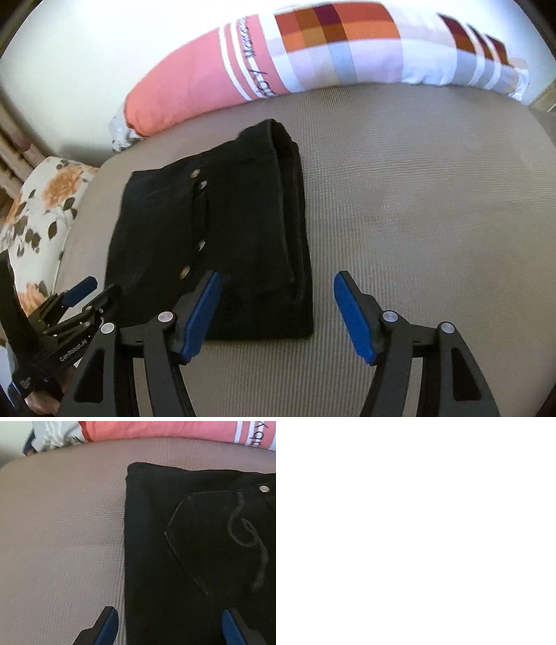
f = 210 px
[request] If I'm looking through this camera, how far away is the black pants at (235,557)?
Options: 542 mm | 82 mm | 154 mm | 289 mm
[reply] 154 mm
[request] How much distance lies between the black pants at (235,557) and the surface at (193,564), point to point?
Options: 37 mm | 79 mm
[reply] 37 mm
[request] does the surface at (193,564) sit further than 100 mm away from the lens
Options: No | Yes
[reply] Yes
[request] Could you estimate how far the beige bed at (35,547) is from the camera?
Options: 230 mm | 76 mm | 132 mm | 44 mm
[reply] 230 mm
